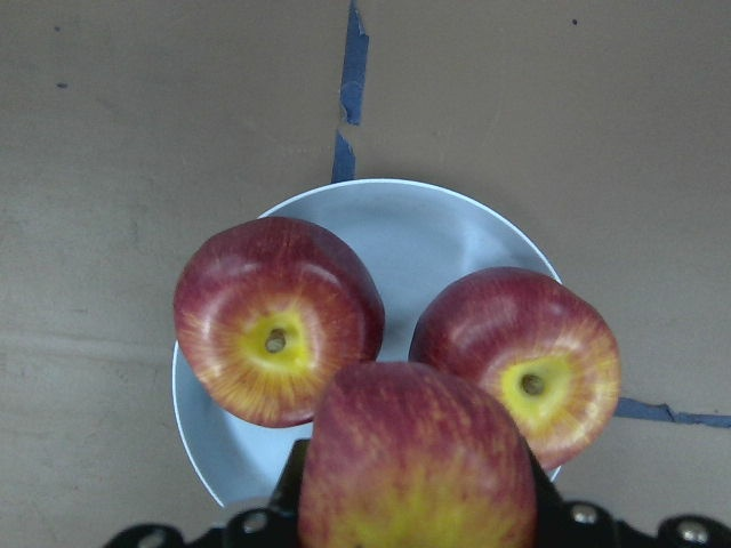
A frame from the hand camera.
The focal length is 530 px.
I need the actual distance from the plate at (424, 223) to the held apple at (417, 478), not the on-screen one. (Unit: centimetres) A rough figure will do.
14 cm
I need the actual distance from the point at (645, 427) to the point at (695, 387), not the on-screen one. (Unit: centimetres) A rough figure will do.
3 cm
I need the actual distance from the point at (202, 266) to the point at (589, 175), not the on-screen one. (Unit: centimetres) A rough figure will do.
18 cm
